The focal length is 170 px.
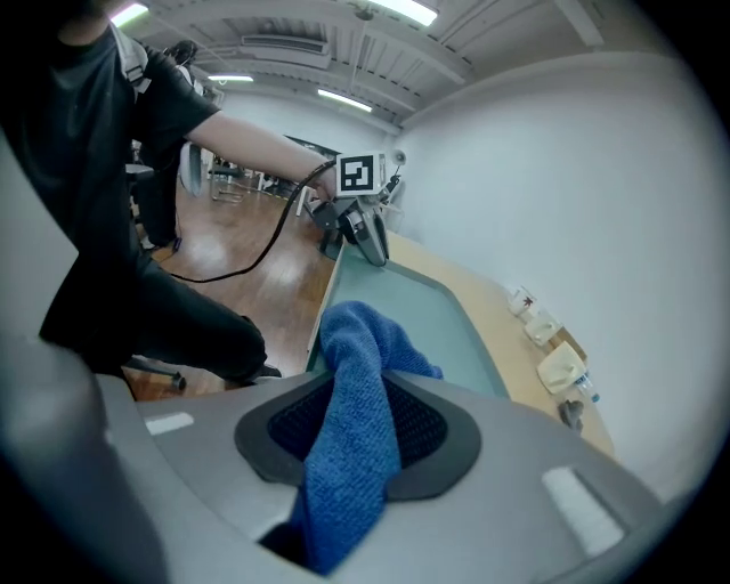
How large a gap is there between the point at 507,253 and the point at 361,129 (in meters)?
4.547

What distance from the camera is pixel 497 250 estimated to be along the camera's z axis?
3.088ft

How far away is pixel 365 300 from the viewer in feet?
0.733

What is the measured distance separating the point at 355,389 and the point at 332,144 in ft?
16.305

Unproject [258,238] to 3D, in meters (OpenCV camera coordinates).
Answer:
(-1.034, -0.466, 1.521)

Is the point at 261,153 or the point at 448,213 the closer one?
the point at 261,153

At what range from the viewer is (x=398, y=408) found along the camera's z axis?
0.253 feet

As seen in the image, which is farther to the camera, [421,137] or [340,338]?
[421,137]

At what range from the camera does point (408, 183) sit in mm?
2404

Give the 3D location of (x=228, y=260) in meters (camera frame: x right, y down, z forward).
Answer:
(-1.037, -0.196, 1.127)

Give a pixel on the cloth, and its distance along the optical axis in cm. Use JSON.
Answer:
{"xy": [354, 343], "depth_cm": 10.3}

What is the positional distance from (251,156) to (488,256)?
1305mm

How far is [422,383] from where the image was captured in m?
0.079

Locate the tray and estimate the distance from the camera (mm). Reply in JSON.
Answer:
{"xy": [405, 314], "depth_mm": 237}

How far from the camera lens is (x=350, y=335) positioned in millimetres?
107

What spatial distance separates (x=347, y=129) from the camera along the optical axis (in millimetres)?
3331

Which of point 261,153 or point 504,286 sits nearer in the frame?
point 261,153

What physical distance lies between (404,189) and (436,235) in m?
1.387

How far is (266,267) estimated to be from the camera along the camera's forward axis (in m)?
1.247
